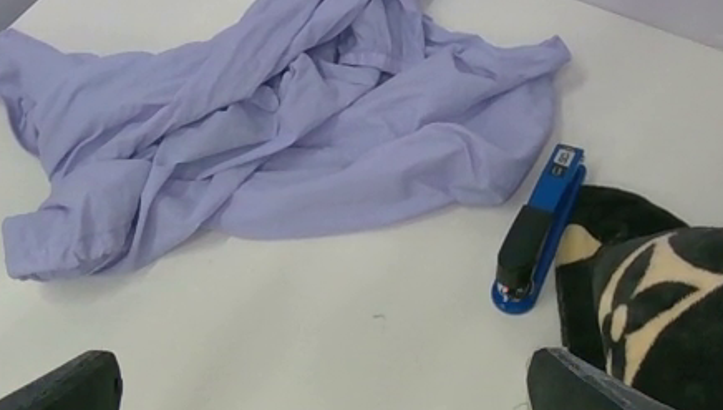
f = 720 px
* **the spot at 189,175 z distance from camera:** 25.4 inches.
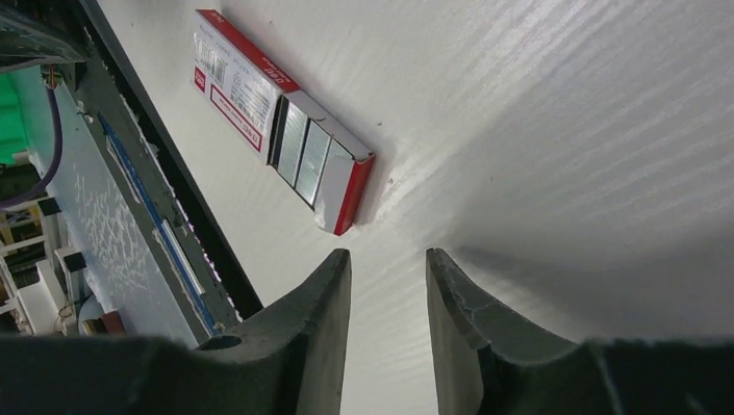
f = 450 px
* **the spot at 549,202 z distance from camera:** 4.7 inches.
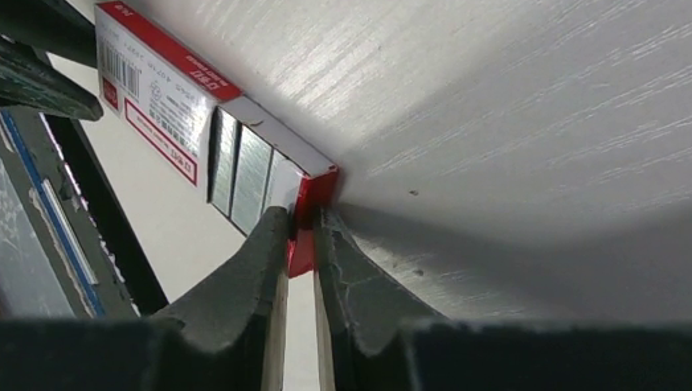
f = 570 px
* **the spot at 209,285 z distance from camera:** 3.6 inches.
